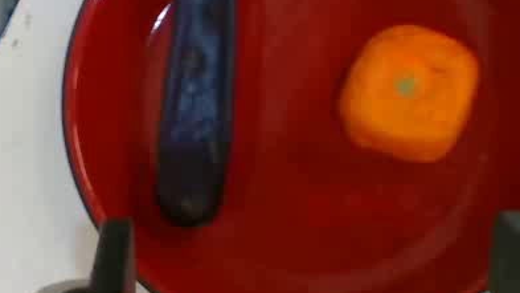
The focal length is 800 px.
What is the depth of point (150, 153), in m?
0.43
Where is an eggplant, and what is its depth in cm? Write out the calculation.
Pixel: (196, 113)
Opposite edges: (172, 19), (235, 24)
Size in the image = √((235 - 172)² + (24 - 19)²) = 63 px
Physical size ≈ 3.1 cm
Depth = focal length · physical size / size in the image = 800 · 3.1 / 63 = 39.4 cm
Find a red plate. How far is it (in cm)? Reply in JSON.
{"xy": [340, 245], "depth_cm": 39.5}
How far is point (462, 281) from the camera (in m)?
0.36
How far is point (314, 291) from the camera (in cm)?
38.9
